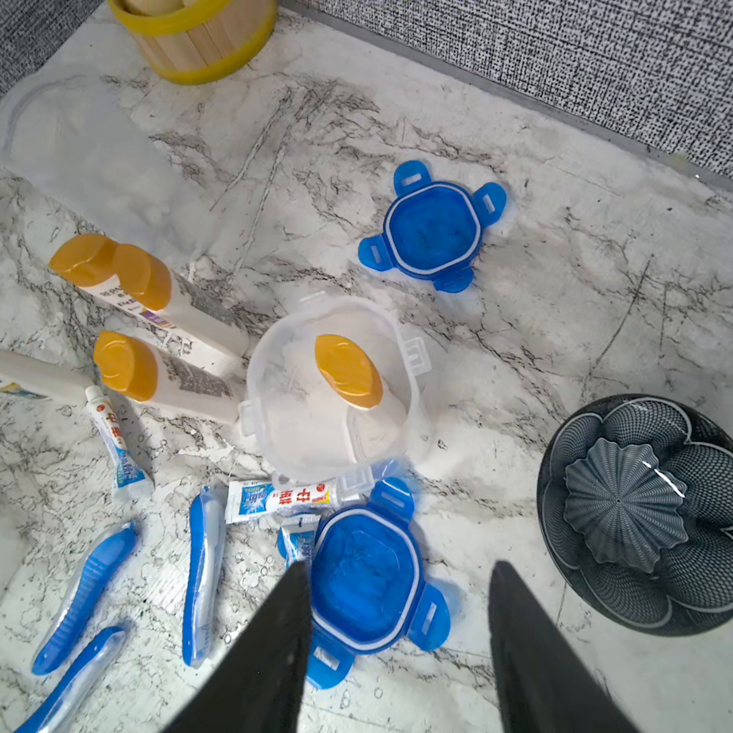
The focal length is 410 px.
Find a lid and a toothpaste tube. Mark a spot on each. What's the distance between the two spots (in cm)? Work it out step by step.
Lid: pixel (125, 357), depth ~ 23.0 cm
Toothpaste tube: pixel (133, 482), depth ~ 32.4 cm
Offset in the image plane ~ 10.8 cm
Depth offset = 32.4 - 23.0 = 9.4 cm
Straight-line distance = sqrt(offset in the image plane**2 + depth offset**2) = sqrt(10.8**2 + 9.4**2) = 14.3 cm
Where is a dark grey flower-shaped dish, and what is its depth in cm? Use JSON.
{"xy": [671, 584], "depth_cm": 23.4}
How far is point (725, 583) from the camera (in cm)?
21.5
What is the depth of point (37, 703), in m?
0.299
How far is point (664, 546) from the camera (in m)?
0.250
